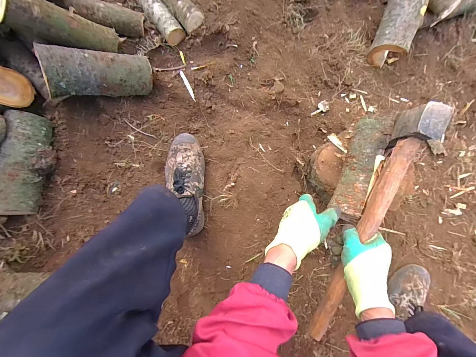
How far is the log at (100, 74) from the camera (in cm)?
60.2
